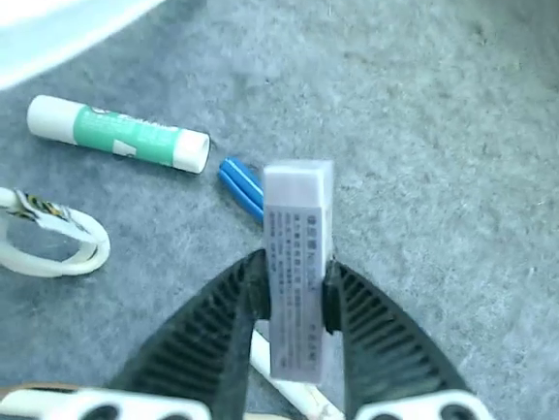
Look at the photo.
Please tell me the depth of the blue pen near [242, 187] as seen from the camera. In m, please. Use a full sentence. In camera coordinates, the blue pen near [242, 187] has a depth of 0.213 meters.
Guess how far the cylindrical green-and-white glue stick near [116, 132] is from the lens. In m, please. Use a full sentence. The distance between the lens and the cylindrical green-and-white glue stick near [116, 132] is 0.202 meters.
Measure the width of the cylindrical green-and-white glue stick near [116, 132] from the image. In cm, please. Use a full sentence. In reality, the cylindrical green-and-white glue stick near [116, 132] is 1.9 centimeters wide.
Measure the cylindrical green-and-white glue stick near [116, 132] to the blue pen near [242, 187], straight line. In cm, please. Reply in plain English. Straight-line distance, the cylindrical green-and-white glue stick near [116, 132] to the blue pen near [242, 187]: 6.2 centimeters.
